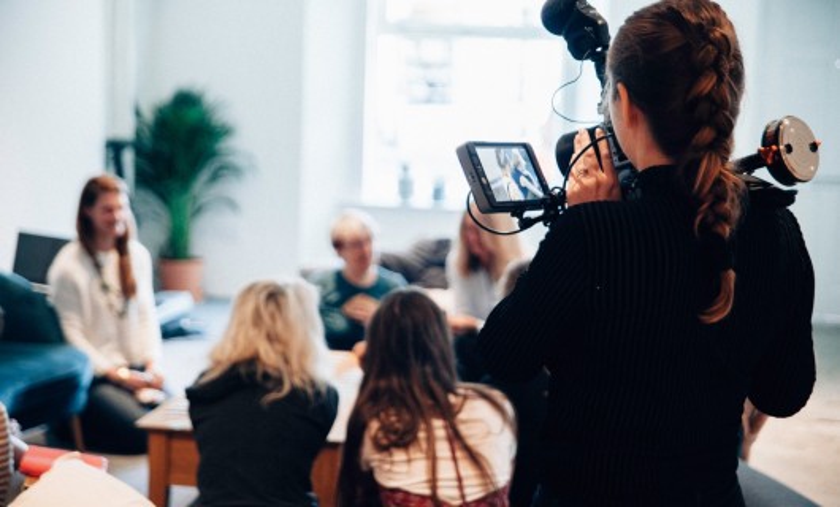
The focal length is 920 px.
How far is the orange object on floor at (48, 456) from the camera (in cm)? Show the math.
Edges: (20, 458), (106, 469)
Physical size ~ 16.1 cm
Size in the image = sqrt((106 - 20)**2 + (469 - 458)**2) = 87 px
Distance = focal length * physical size / size in the image = 920 * 16.1 / 87 = 170.3 cm
